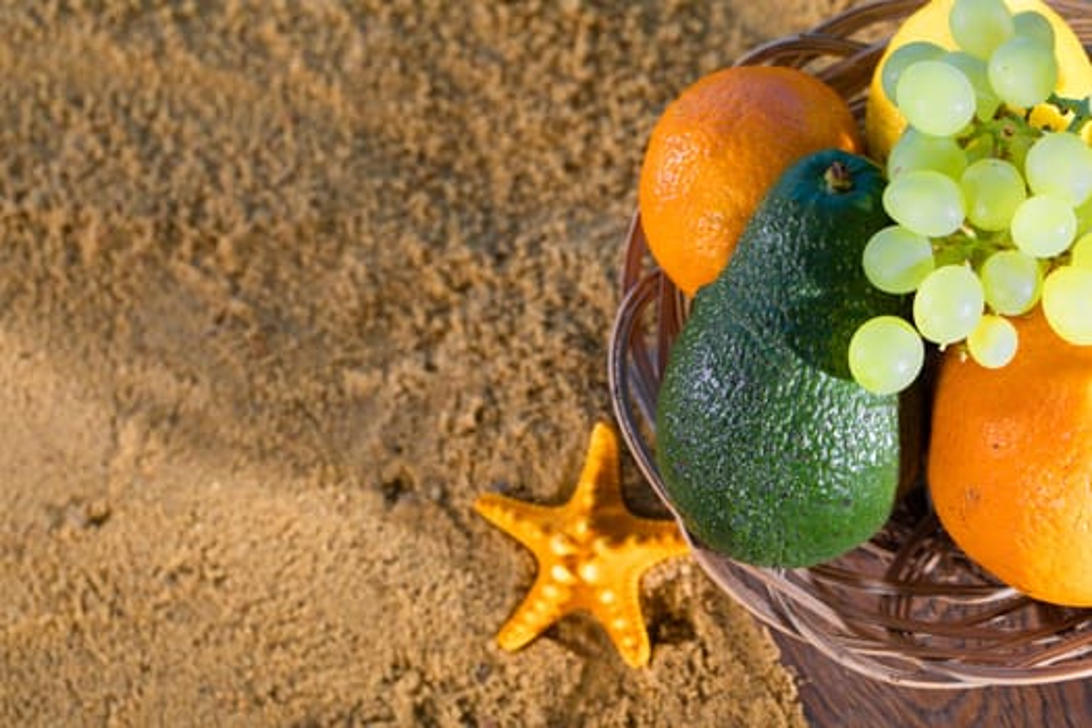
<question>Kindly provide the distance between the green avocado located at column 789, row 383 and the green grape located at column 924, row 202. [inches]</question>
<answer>roughly 2.9 inches</answer>
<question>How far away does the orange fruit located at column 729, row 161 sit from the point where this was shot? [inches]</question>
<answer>24.9 inches.</answer>
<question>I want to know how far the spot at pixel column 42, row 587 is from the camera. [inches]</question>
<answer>Somewhere near 32.3 inches.</answer>
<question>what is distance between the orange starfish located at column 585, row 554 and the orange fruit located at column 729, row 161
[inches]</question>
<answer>Straight line: 7.4 inches.</answer>
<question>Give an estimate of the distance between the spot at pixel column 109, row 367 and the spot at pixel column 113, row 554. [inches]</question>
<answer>It's about 3.4 inches.</answer>
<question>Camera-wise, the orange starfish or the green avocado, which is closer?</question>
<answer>The nearer one is the green avocado.</answer>
